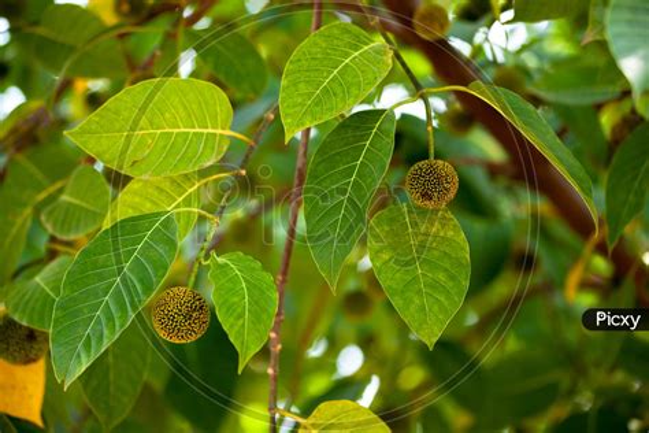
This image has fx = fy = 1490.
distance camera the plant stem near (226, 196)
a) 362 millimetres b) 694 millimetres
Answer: b
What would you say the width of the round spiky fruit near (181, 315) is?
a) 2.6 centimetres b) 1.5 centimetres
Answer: a
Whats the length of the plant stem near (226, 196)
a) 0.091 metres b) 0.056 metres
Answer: a
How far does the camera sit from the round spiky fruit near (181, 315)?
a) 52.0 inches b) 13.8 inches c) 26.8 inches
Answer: c
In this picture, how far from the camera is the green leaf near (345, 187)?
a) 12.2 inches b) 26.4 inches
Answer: b
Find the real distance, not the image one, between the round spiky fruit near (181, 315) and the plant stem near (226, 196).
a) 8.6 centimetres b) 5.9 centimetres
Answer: b
